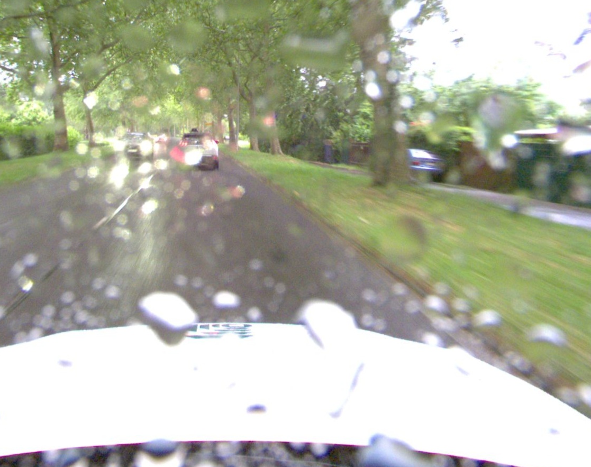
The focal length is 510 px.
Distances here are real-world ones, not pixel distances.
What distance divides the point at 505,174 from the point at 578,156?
12.4ft

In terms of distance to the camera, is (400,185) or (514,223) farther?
(400,185)

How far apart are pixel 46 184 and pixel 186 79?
124ft

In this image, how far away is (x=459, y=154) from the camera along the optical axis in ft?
75.7

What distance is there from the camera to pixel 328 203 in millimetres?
9814

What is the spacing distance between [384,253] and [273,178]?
931 centimetres

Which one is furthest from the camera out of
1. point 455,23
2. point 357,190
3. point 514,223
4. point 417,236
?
point 455,23

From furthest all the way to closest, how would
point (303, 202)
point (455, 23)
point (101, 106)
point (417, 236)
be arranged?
point (101, 106), point (455, 23), point (303, 202), point (417, 236)

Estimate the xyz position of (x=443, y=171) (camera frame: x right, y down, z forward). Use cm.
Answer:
(614, -276, 2349)

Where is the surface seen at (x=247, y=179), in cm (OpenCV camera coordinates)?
(-156, -165, 1601)

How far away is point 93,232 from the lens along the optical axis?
739cm

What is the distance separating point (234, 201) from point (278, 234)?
3.49 m

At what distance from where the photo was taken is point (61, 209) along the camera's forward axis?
374 inches

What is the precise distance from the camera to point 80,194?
38.0 feet

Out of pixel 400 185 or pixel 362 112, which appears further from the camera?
pixel 362 112

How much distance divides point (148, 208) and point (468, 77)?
23.5m

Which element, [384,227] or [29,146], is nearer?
[384,227]

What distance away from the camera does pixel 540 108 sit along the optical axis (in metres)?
26.0

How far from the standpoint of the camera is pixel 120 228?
7843mm

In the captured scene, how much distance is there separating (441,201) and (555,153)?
26.8 ft

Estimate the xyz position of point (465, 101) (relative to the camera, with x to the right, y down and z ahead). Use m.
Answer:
(8.60, -6.88, 27.96)

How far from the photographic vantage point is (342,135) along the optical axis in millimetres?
39213

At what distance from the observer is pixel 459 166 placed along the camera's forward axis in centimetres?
2326
